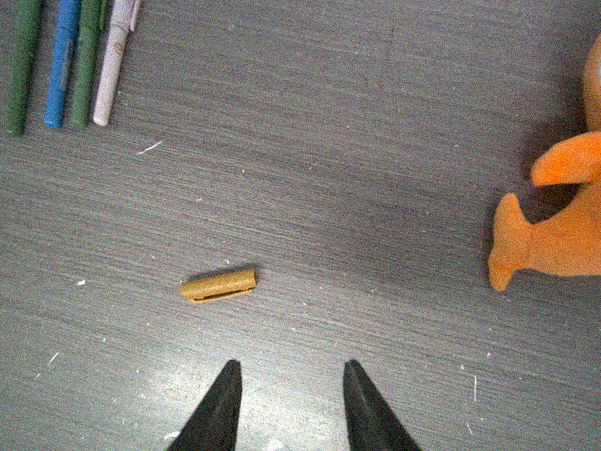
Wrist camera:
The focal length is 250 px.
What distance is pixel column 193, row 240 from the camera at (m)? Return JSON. {"answer_m": 0.20}
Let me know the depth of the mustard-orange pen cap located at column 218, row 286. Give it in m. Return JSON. {"answer_m": 0.19}
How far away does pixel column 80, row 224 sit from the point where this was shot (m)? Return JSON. {"answer_m": 0.21}
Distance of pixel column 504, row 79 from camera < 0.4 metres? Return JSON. {"answer": true}
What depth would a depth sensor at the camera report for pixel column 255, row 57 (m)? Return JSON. {"answer_m": 0.22}
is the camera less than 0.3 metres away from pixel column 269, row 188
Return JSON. {"answer": true}
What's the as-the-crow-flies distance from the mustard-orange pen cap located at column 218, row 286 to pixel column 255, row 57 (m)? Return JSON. {"answer_m": 0.19}
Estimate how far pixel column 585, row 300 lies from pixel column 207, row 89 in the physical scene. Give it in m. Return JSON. {"answer_m": 0.34}
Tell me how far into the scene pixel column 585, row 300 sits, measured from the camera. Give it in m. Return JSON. {"answer_m": 0.20}
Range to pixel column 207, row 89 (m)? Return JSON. {"answer_m": 0.22}
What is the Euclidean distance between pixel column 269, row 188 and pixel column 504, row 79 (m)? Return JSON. {"answer_m": 0.21}
